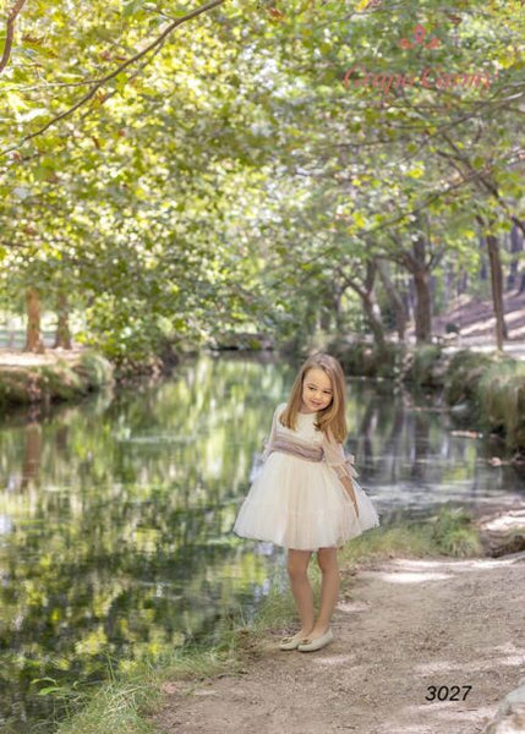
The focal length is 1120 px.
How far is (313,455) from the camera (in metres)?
6.77

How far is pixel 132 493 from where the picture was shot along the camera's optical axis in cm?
1642

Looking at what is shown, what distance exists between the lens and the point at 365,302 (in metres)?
46.2

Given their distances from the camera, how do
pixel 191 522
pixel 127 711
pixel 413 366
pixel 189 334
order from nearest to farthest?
pixel 127 711 → pixel 191 522 → pixel 189 334 → pixel 413 366

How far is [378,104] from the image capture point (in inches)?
511

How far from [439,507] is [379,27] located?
625cm

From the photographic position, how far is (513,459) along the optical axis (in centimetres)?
1955

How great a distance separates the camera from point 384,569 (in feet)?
31.4

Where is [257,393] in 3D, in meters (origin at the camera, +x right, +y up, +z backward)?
(-0.16, -0.84, -35.78)

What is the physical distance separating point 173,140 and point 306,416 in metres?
7.95

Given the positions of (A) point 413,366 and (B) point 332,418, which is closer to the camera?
(B) point 332,418

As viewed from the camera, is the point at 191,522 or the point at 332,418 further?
the point at 191,522

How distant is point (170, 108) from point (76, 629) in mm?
7256

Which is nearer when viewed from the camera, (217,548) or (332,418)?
(332,418)

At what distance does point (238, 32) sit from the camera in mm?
13945

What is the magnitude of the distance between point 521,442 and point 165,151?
9.21 meters

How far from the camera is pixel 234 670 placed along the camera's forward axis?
22.0ft

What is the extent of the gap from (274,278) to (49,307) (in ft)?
67.3

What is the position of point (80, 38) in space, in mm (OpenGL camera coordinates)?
(-1855, 3343, -11438)

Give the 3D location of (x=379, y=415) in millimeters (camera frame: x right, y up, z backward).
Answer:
(2957, -1217, -28297)

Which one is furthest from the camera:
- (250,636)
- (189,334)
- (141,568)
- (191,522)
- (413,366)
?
(413,366)

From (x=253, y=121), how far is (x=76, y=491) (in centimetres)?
594

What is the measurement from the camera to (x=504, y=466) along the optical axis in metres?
18.8
